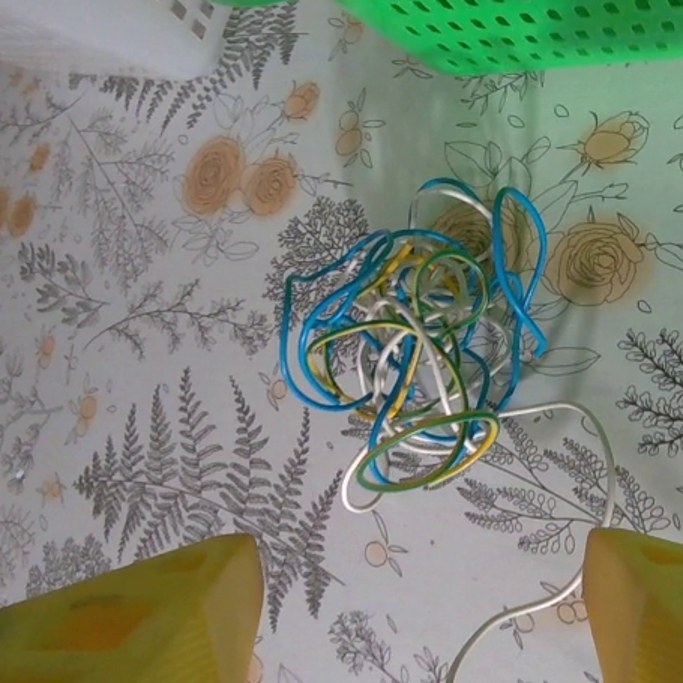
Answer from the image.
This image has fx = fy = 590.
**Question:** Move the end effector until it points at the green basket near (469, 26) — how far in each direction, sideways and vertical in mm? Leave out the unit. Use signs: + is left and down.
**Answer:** [-14, -82]

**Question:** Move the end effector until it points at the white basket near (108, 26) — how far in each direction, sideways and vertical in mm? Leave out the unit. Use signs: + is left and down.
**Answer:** [124, -87]

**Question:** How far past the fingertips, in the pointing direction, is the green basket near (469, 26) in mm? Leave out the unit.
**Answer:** 113

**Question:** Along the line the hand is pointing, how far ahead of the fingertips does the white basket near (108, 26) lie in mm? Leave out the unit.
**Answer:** 199

